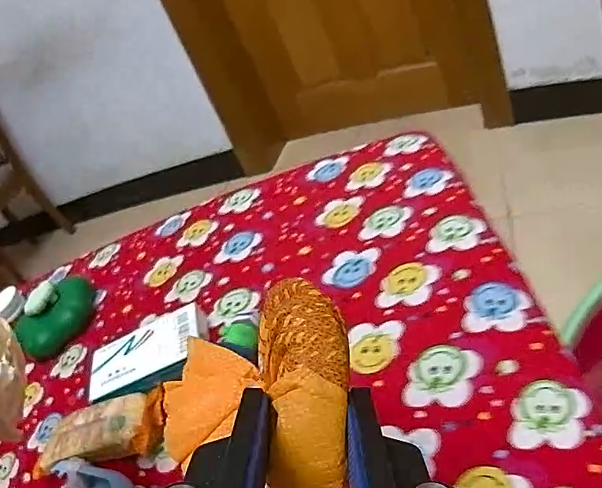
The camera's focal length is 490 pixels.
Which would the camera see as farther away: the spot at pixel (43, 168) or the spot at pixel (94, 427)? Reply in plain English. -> The more distant is the spot at pixel (43, 168).
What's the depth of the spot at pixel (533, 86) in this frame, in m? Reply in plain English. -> Maybe 1.36 metres.
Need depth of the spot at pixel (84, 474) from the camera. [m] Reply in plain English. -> 0.24 metres, roughly.
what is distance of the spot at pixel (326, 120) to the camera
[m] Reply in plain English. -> Roughly 1.84 metres.
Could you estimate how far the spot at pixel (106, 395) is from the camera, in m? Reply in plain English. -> The depth is 0.29 metres.
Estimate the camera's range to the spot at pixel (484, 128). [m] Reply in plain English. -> The spot at pixel (484, 128) sits about 1.50 metres away.
